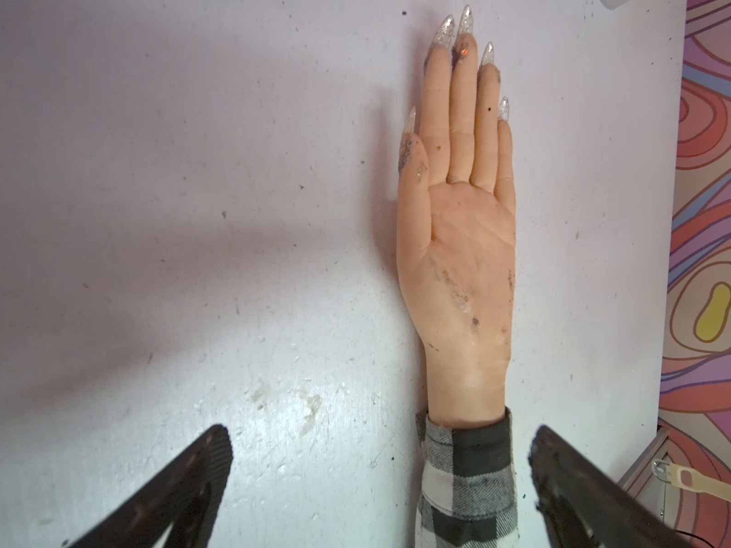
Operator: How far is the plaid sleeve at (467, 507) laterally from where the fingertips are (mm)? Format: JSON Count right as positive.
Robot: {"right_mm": 49}
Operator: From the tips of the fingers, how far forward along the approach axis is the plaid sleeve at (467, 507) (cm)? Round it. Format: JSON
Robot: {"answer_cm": 3}
